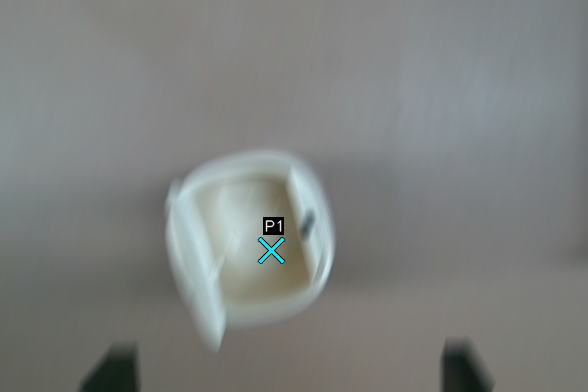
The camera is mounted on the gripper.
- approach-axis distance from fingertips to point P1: 368 mm
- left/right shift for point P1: 50 mm left
